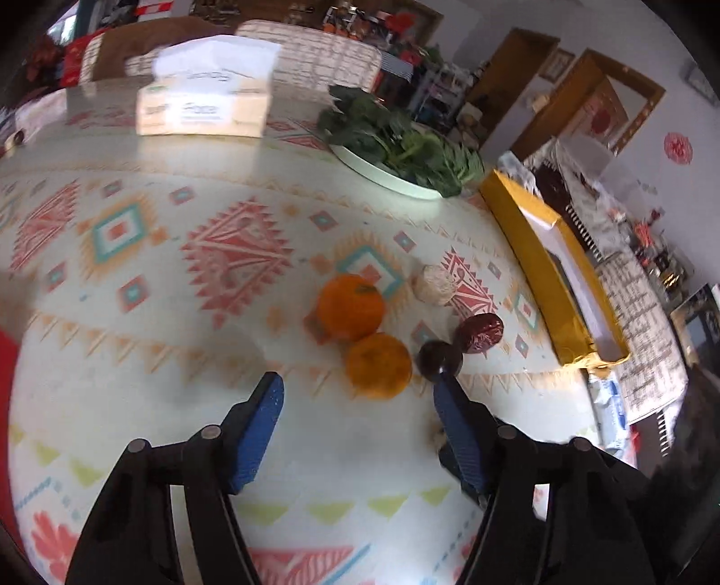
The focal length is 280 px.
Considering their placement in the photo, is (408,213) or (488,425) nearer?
(488,425)

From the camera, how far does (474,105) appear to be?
2.711 metres

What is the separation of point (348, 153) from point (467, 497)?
0.300m

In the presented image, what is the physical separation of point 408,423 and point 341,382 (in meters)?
0.045

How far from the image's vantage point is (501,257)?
29.4cm

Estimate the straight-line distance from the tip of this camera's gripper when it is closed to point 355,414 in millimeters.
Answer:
24

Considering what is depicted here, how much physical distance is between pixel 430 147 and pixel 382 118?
0.199ft

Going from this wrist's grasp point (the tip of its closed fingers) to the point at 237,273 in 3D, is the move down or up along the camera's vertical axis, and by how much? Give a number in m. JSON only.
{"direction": "up", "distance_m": 0.052}

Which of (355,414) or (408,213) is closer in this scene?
(355,414)

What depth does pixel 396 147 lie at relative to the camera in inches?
9.89

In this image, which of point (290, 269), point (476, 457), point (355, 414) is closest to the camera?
point (476, 457)

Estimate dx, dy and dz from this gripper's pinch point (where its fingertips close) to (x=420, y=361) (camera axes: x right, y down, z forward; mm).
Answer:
(36, -1, 25)

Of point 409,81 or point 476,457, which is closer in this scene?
point 476,457

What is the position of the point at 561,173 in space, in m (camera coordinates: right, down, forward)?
(1.160, -0.745, 1.137)

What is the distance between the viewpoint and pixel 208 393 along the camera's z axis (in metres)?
0.112

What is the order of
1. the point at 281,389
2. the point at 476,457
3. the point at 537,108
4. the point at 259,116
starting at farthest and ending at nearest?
the point at 537,108 > the point at 259,116 > the point at 281,389 > the point at 476,457

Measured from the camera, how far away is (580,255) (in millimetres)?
399

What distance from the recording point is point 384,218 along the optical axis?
0.237m

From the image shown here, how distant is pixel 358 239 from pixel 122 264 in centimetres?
16.9

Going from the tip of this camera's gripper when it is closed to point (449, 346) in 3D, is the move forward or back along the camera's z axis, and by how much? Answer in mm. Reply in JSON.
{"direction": "forward", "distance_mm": 25}

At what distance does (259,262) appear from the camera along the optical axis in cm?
16.2

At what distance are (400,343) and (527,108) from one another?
3074 millimetres

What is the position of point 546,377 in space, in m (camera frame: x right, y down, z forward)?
(0.181, 0.072, 0.215)

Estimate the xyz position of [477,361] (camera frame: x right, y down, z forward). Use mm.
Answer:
(88, 43, 190)

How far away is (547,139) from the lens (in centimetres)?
178.7

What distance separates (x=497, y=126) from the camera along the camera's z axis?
231.8 cm

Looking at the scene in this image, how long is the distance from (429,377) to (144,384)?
6.06 inches
